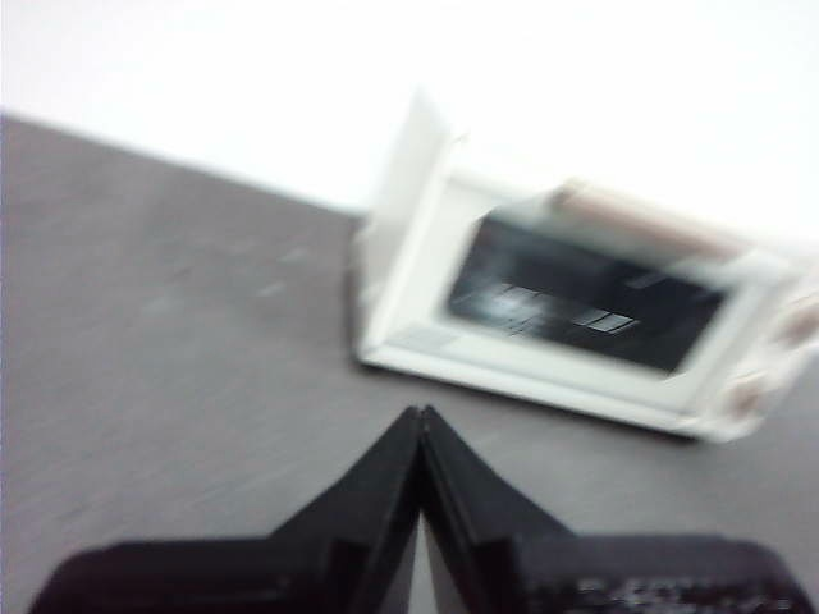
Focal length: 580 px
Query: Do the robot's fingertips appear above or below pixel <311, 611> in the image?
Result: Above.
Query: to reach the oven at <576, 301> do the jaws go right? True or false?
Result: True.
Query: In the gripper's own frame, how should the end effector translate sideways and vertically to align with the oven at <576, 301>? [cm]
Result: 11.8 centimetres to the right, 7.8 centimetres down.
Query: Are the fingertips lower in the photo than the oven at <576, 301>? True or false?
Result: True.
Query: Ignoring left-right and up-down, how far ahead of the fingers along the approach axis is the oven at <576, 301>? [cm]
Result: About 30.7 centimetres.
